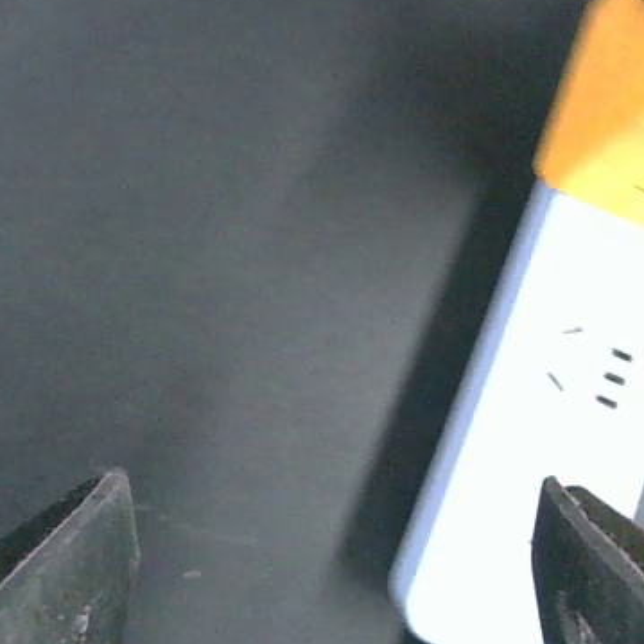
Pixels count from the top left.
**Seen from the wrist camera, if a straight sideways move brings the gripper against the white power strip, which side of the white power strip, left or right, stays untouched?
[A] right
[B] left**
A

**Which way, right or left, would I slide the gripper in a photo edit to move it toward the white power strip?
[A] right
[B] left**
A

